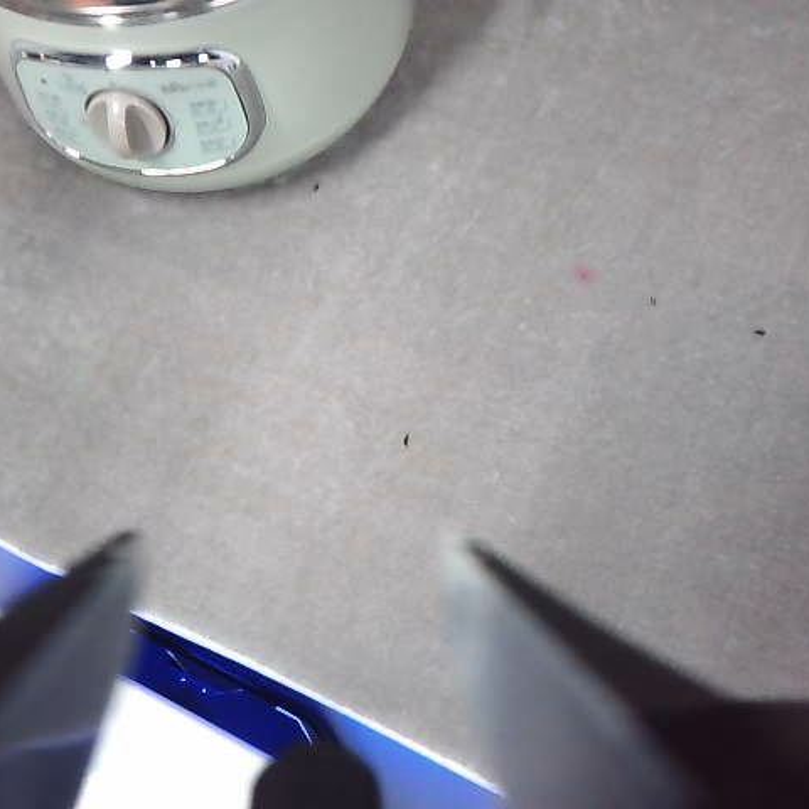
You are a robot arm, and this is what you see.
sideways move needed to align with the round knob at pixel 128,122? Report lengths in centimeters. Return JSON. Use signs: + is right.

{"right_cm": -8.2}

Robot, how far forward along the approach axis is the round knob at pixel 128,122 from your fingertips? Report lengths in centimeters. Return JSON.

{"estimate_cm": 26.6}

